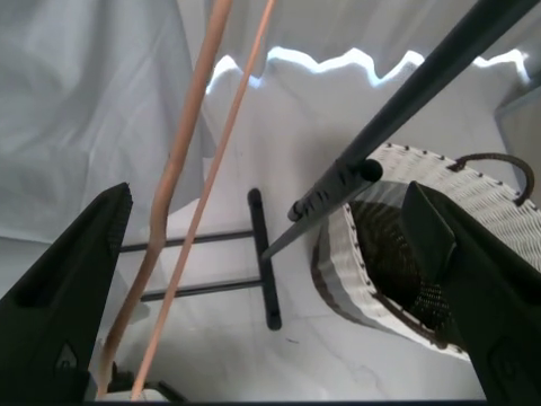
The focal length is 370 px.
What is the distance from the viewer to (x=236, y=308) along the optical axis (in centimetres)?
104.4

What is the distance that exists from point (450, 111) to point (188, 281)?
1068mm

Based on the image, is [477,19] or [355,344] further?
[355,344]

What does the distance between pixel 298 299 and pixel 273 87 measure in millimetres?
698

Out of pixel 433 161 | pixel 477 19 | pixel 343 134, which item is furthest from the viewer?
pixel 343 134

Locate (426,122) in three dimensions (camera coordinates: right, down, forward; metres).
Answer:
(0.537, -0.280, 1.313)

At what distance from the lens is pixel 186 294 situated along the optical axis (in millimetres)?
1022

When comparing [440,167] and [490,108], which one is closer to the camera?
[440,167]

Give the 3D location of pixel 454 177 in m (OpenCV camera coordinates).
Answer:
(0.369, -0.051, 0.768)

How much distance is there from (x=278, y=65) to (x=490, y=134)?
77.9 centimetres

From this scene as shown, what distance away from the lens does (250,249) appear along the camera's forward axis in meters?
1.088

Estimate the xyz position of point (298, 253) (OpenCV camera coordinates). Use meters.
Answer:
(0.080, 0.150, 1.115)

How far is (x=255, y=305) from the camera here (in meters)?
1.055

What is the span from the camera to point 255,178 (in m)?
1.143

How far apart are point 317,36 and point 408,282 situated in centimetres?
79.6

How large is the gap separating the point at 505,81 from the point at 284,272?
1.100 meters

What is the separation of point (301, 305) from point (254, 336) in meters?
0.164

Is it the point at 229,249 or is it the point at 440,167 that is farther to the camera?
the point at 229,249

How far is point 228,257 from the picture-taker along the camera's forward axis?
3.515 feet

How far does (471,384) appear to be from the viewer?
1.093 meters

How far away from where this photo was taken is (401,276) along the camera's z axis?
1.098 metres

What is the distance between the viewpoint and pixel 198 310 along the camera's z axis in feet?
3.365

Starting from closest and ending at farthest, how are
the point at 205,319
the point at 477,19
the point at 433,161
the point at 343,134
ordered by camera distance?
the point at 477,19 → the point at 433,161 → the point at 205,319 → the point at 343,134
